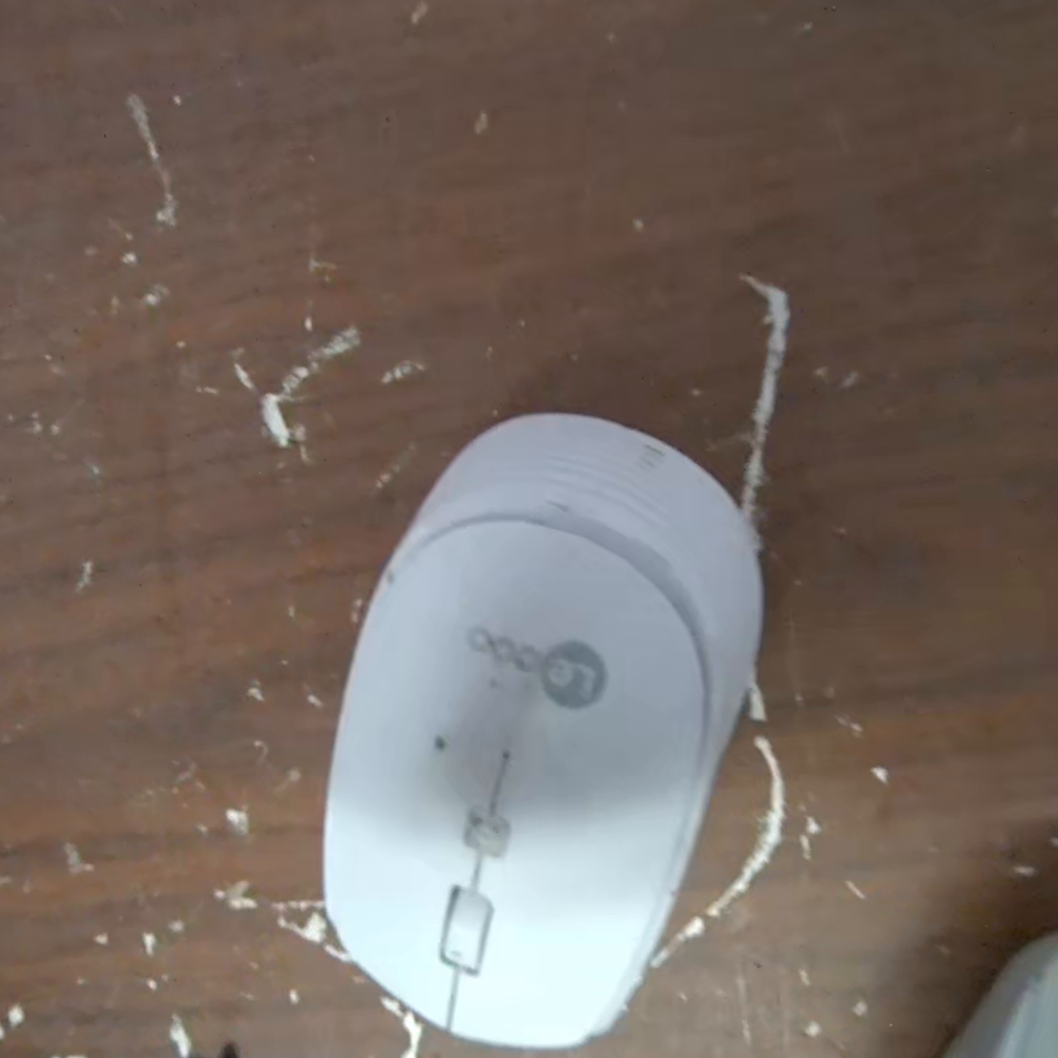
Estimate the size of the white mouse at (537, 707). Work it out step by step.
Actual span ≈ 9.3 cm
Endpoints: (429, 1022), (632, 431)
Apparent span = √((632 − 429)² + (1022 − 431)²) = 625 px
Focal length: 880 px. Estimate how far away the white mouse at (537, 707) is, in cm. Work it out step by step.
Distance = focal length × actual span / apparent span = 880 × 9.3 / 625 = 13.1 cm
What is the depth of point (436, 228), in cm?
14.8
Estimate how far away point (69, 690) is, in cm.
16.5
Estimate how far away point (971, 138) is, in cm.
13.6
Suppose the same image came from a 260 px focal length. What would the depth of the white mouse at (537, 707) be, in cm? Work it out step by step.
Distance = focal length × actual span / apparent span = 260 × 9.3 / 625 = 3.9 cm
